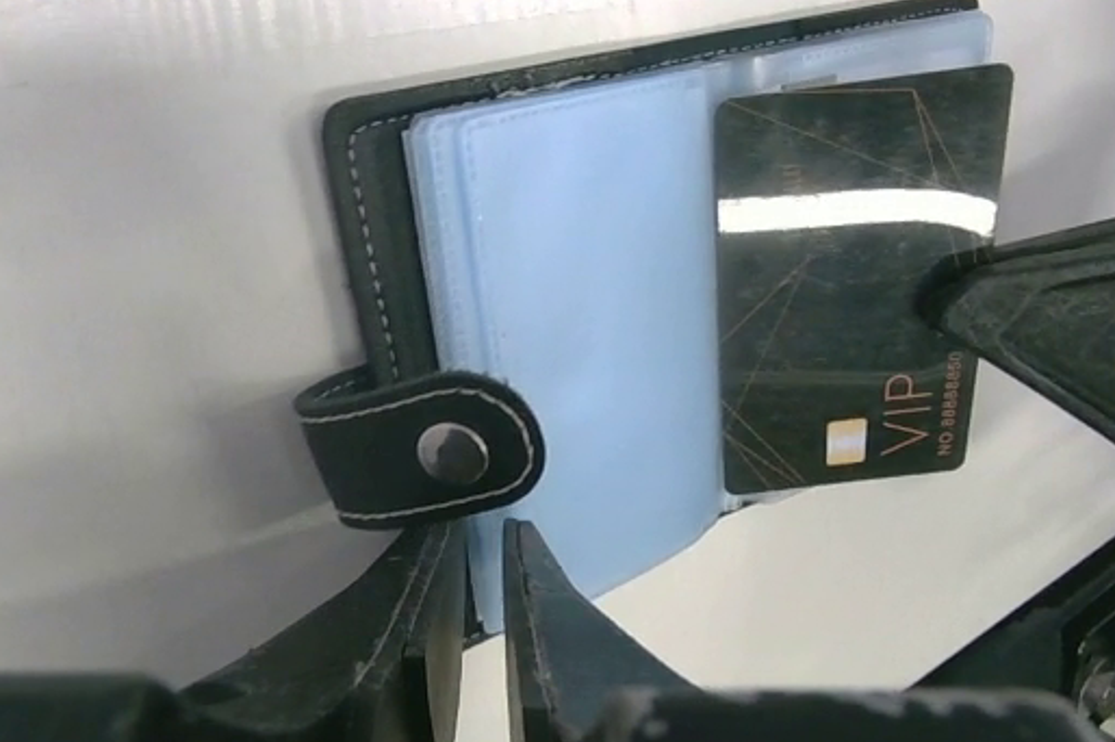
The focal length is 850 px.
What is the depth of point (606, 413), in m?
0.152
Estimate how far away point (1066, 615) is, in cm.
33.5
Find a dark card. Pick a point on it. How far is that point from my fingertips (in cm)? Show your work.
Where the fingertips would meet: at (472, 520), depth: about 15.0 cm
Dark card: at (851, 183), depth: about 15.8 cm
Ahead = object depth - fingertip depth = 15.8 - 15.0 = 0.8 cm
Right of the fingertips: about 7.1 cm
Down from the fingertips: about -6.2 cm
Straight-line distance = sqrt(ahead^2 + right^2 + down^2) = sqrt(0.8^2 + 7.1^2 + (-6.2)^2) = 9.5 cm
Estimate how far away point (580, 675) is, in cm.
7.7
